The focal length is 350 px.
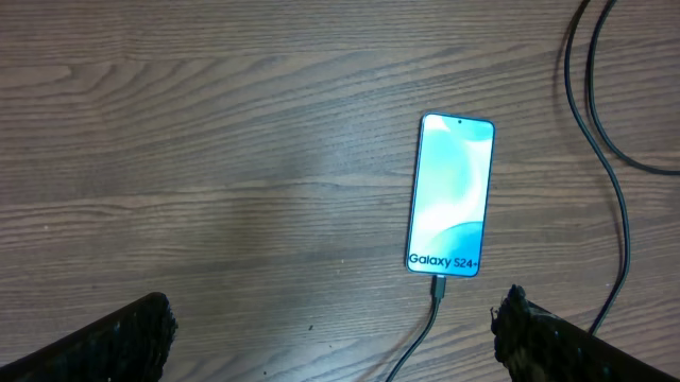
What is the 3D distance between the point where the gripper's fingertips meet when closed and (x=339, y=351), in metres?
0.274

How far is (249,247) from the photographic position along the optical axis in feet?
1.082

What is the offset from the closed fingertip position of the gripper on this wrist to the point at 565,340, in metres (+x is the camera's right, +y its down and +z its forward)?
(0.048, -0.003, -0.024)

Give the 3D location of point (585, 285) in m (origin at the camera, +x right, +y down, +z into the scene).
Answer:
(0.262, 0.101, 0.366)

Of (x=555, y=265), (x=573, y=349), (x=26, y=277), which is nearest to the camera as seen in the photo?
(x=573, y=349)

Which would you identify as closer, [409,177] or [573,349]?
[573,349]

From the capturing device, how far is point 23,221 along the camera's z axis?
31.0 cm

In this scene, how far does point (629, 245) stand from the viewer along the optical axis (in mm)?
362

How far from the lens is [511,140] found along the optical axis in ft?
1.165

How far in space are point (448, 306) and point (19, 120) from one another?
1.448ft

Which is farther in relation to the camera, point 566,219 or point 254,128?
point 566,219

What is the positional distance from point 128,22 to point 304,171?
0.214m

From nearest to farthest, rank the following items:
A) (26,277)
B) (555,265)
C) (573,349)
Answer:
(573,349) < (26,277) < (555,265)

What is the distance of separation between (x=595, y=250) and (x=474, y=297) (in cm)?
14.4

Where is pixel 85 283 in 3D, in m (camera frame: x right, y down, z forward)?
(-0.236, 0.086, 0.316)

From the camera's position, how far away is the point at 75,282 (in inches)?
12.40

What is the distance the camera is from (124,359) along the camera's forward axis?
0.077 m

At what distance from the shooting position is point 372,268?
0.342 metres

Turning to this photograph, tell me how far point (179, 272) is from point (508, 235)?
0.329m

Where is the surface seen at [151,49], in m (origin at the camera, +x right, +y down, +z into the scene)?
(-0.177, -0.133, 0.320)

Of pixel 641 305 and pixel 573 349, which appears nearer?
pixel 573 349

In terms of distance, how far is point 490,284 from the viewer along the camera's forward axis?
0.354 metres

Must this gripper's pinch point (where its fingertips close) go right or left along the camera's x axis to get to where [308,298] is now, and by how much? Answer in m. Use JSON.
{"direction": "left", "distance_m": 0.031}

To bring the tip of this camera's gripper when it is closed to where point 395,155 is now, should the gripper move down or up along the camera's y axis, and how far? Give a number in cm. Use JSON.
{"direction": "up", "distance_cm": 6.9}

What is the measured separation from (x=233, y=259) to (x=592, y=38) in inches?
17.09

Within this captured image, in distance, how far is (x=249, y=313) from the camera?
33.1 cm

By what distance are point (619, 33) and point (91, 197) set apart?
560 mm
